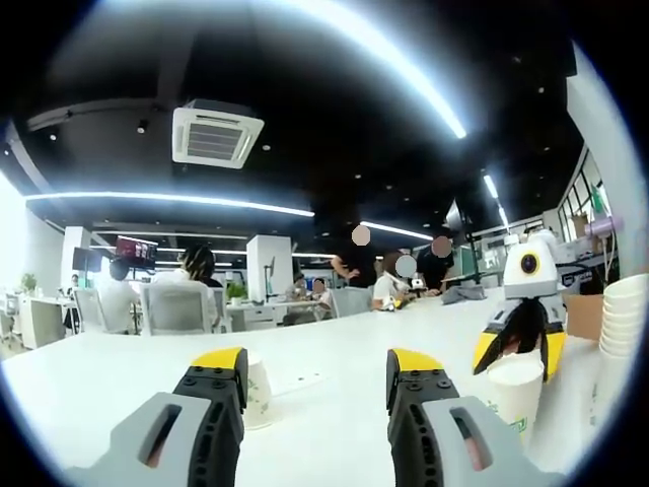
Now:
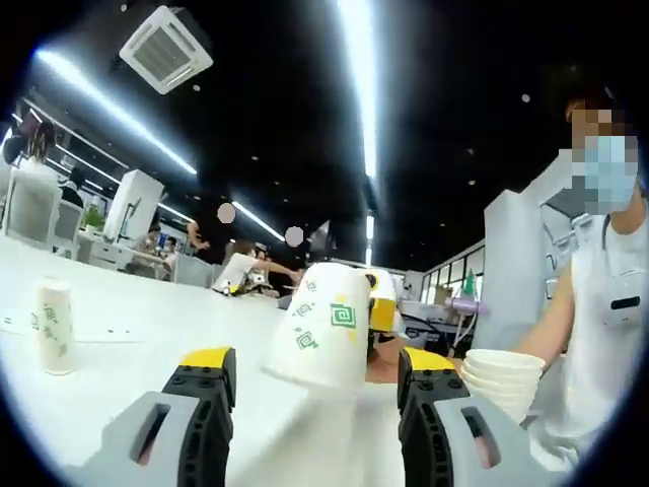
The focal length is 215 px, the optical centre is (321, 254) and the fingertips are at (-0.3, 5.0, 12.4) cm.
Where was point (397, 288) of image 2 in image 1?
[552, 251]
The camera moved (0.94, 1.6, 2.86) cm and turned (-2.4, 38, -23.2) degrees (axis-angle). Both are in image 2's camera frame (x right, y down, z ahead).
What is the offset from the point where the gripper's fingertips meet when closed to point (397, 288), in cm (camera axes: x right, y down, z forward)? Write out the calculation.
Same point in image 1: (552, 251)
Lens distortion: too large to triangulate
Depth by eye: about 29.6 cm
Right of the camera: about 11.0 cm
Down from the camera: about 4.9 cm
From the fingertips = (right, down, depth) - fingertips = (11.0, 4.9, 29.6) - (-0.3, 5.0, 12.4) = (11.3, -0.1, 17.2) cm
Would closing now pinch that exact spot? no
